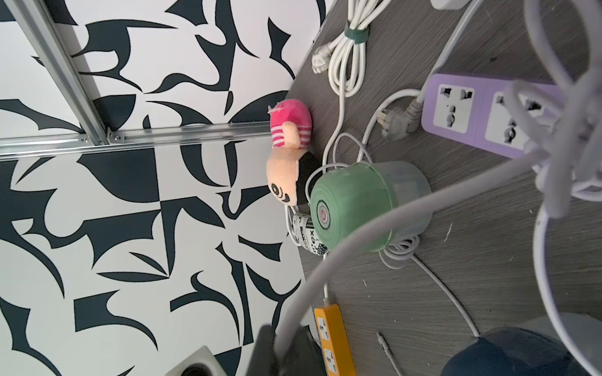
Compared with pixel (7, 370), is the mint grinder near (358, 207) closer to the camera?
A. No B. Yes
B. Yes

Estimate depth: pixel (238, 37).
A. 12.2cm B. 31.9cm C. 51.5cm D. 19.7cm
C. 51.5cm

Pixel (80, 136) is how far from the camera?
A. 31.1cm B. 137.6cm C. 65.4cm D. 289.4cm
C. 65.4cm

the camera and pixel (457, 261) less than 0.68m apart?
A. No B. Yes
B. Yes

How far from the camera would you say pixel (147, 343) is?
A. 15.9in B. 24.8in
B. 24.8in

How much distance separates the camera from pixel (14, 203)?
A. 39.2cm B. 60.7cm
B. 60.7cm

